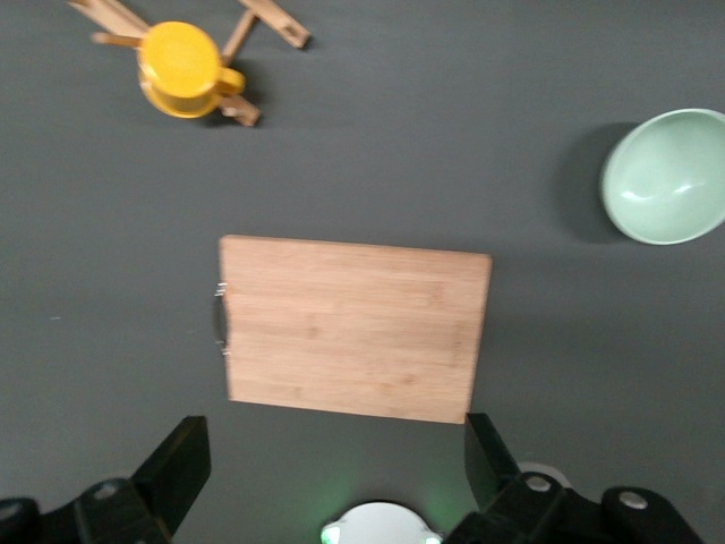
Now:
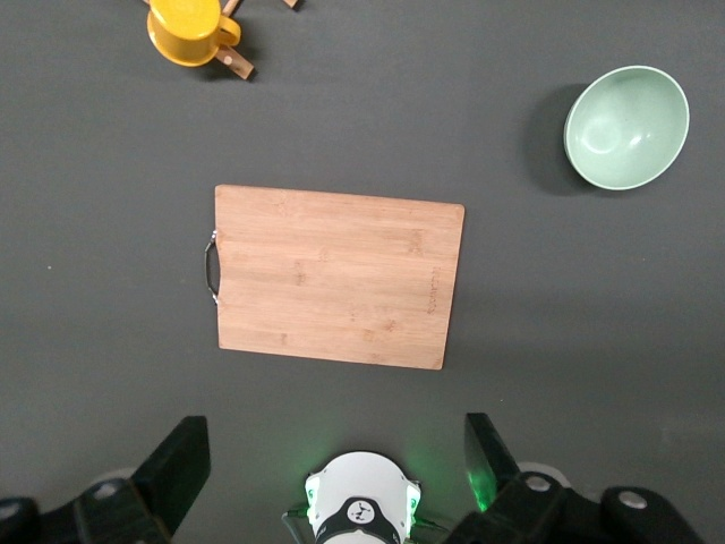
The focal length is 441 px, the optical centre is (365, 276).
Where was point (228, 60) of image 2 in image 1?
[229, 112]
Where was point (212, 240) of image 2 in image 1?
[219, 293]
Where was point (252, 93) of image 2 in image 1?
[257, 139]
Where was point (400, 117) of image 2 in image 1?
[419, 162]
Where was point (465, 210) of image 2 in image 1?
[491, 260]
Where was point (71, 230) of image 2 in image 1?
[74, 282]
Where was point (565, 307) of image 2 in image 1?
[600, 360]
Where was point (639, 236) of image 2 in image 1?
[684, 286]
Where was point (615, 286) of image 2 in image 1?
[656, 338]
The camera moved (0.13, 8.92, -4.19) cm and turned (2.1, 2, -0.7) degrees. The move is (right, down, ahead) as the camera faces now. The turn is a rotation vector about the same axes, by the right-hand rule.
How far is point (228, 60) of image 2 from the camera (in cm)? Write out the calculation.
Match in image 1: (229, 112)
Lens distortion: small
With the camera's turn undone = (229, 112) rotated by (-2.1, -2, 0.7) degrees = (216, 127)
Disparity in y = 127 − 60 = 67 px
Pixels from centre = 127 − 276 = -149 px
Depth = (focal length × move down − pixels from centre × move ahead) ÷ disparity = (441 × 8.92 − (-149) × (-4.19)) ÷ 67 = (3933.72 − 624.31) ÷ 67 = 3309.41 ÷ 67 = 49.4 cm
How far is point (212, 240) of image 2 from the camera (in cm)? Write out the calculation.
Match in image 1: (219, 293)
Lens distortion: small
With the camera's turn undone = (219, 293) rotated by (-2.1, -2, 0.7) degrees = (201, 308)
Disparity in y = 308 − 240 = 68 px
Pixels from centre = 308 − 276 = 32 px
Depth = (focal length × move down − pixels from centre × move ahead) ÷ disparity = (441 × 8.92 − 32 × (-4.19)) ÷ 68 = (3933.72 − (-134.08)) ÷ 68 = 4067.8 ÷ 68 = 59.8 cm
